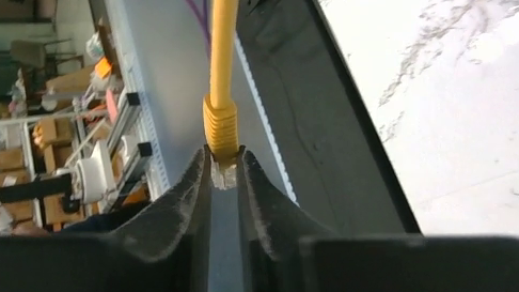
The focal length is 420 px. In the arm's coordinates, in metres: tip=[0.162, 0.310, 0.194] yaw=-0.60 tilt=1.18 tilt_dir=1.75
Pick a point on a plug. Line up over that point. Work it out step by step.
Plug: at (222, 131)
Spot straight below the gripper: (500, 112)
Error right in the image ≈ 0.012 m, ignoring height (the point only appears left of the landing spot because of the viewpoint)
Error up in the image ≈ 0.014 m, ignoring height (the point only appears below the landing spot because of the viewpoint)
Image right, in the arm's axes = (cos(yaw), sin(yaw)) = (cos(-0.60), sin(-0.60)) = (0.825, -0.565)
Image up, in the arm's axes = (-sin(yaw), cos(yaw)) = (0.565, 0.825)
Move = error right × image right + error up × image up = 0.012 × (0.825, -0.565) + 0.014 × (0.565, 0.825) = (0.018, 0.005) m
Target = tip + move = (0.162, 0.310) + (0.018, 0.005) = (0.180, 0.315) m
Distance to move = √(0.018² + 0.005²) = 0.019 m
Already lined up (within 0.02 m)? 0.019 < 0.02, so yes
